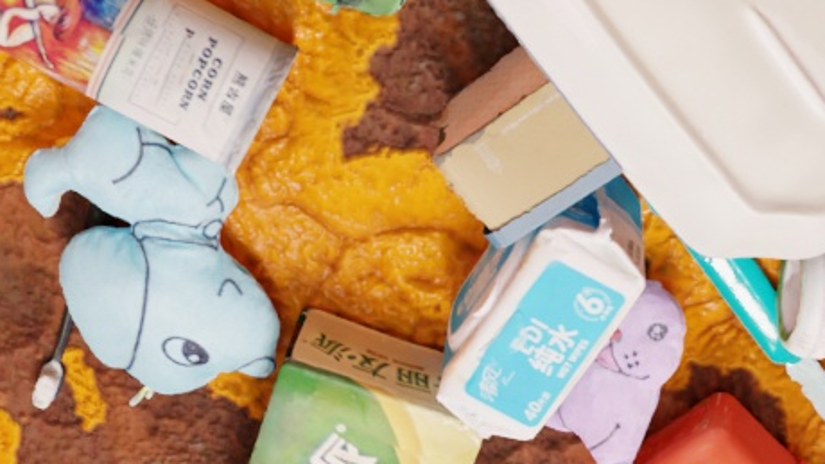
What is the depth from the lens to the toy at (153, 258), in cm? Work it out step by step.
Edges: (131, 120), (133, 404)
Actual size across the view ≈ 14.8 cm
Apparent size = √((133 − 131)² + (404 − 120)²) = 284 px
Focal length ≈ 1650 px
Depth = focal length × actual size / apparent size = 1650 × 14.8 / 284 = 86.0 cm
